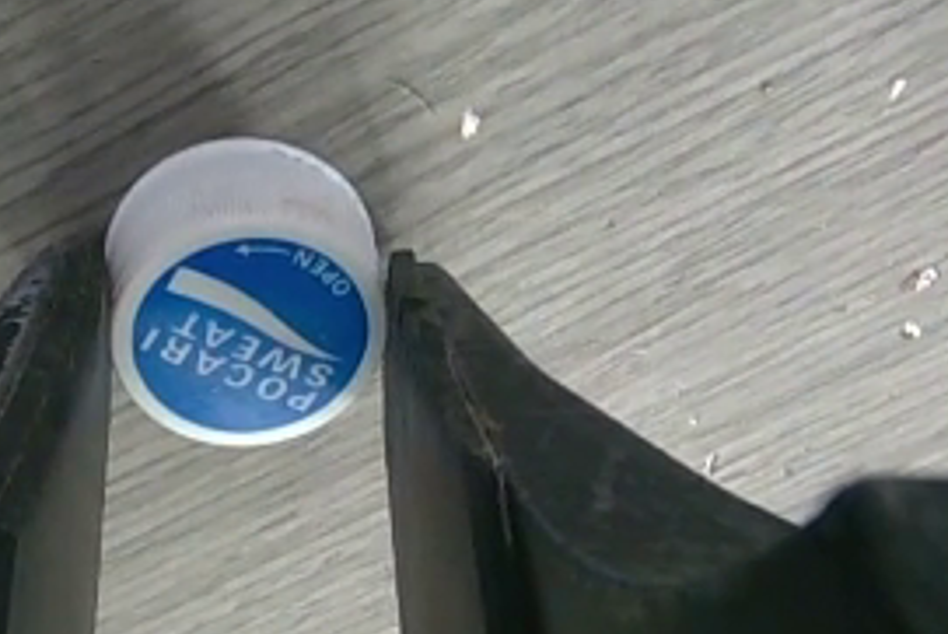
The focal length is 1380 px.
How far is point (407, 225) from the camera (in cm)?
15.5
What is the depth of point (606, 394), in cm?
17.0
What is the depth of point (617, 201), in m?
0.16
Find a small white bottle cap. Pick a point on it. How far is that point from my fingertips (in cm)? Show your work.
Where the fingertips would meet: at (245, 288), depth ~ 14.9 cm
Small white bottle cap: at (246, 267), depth ~ 13.5 cm
Ahead = object depth - fingertip depth = 13.5 - 14.9 = -1.4 cm
Right of the fingertips ~ 0.0 cm
Down from the fingertips ~ -0.4 cm
Total distance = sqrt(ahead**2 + right**2 + down**2) = sqrt((-1.4)**2 + 0.0**2 + (-0.4)**2) = 1.5 cm
